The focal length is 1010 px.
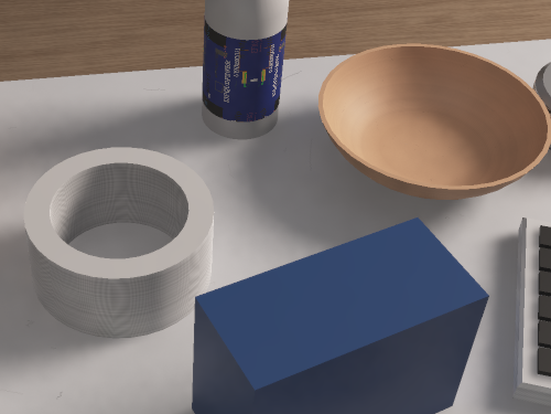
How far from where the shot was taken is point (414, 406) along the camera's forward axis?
0.51m

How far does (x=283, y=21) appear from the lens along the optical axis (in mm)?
626

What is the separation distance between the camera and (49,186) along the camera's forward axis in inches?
21.90

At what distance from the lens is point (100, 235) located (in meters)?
0.60

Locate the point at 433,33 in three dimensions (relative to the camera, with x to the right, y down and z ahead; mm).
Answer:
(354, -388, 2281)

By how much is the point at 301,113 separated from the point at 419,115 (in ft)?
0.27

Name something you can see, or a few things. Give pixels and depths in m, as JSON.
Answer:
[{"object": "bottle", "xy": [244, 41], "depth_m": 0.619}]

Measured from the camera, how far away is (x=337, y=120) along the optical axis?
2.179 ft

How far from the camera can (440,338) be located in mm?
472

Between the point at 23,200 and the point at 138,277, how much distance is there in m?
0.14

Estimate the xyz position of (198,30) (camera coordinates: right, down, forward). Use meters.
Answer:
(-0.170, -0.391, 2.227)

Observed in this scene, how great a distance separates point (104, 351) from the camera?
53.6 cm

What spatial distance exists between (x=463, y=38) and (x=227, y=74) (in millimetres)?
1723

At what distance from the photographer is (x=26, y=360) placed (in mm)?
528
